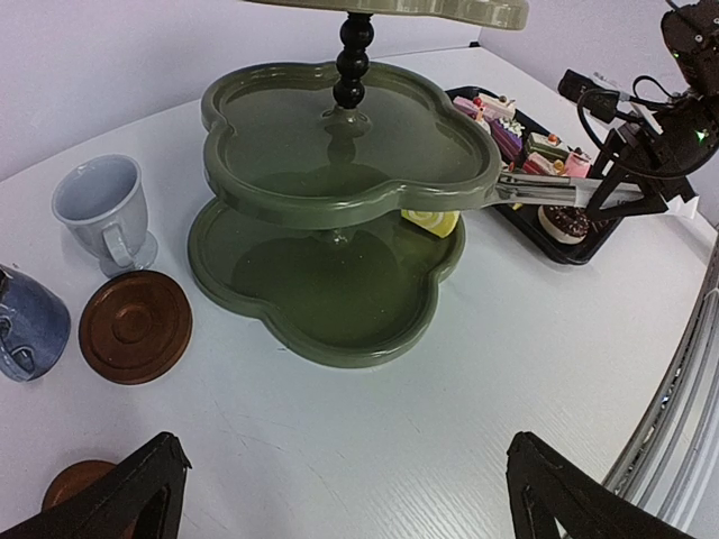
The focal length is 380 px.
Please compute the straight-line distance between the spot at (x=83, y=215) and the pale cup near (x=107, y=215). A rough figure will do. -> 0.07 meters
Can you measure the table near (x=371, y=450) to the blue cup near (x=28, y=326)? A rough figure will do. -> 0.30 meters
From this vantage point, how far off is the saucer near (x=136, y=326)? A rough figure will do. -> 0.30 meters
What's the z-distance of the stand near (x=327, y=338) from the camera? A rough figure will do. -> 0.31 meters
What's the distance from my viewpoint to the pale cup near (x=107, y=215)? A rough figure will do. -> 0.25 meters
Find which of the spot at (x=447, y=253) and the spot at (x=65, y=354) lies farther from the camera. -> the spot at (x=447, y=253)
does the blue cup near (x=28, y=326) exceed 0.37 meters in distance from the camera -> no
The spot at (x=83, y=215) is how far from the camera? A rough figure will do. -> 0.29 meters
